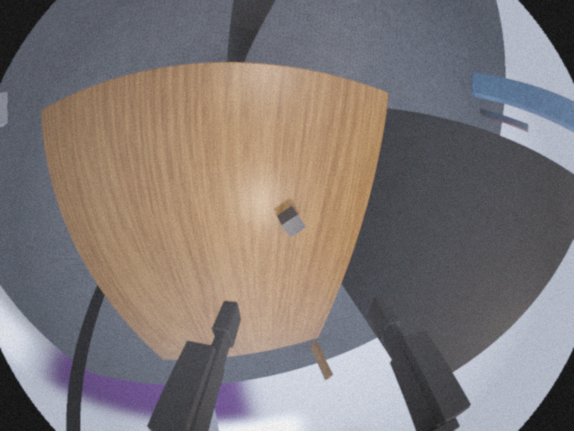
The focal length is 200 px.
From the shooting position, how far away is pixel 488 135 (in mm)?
301

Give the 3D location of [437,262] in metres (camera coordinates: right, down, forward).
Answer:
(0.519, 0.163, 0.526)

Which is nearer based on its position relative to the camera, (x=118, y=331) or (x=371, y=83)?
(x=371, y=83)

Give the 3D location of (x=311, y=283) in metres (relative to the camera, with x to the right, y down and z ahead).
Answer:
(0.074, 0.202, 0.560)

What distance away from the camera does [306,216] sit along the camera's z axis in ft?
1.41

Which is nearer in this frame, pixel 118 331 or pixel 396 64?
pixel 396 64

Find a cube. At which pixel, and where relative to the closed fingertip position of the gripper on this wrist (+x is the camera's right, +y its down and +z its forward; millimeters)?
[291,221], offset (-5, -53, 257)

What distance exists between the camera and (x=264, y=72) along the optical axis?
260 millimetres

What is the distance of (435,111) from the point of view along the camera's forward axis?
4.157 feet

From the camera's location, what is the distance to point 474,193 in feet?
1.25

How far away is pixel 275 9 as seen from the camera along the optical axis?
64.6 centimetres

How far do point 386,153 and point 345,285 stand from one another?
0.79 meters

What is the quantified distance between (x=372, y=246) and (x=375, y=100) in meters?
0.70

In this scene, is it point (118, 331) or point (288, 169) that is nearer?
point (288, 169)

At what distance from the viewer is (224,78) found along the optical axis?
0.25 meters

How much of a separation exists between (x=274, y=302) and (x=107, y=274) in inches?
19.24

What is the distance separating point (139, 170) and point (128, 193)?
5.3 centimetres

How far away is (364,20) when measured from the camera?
75.9 centimetres
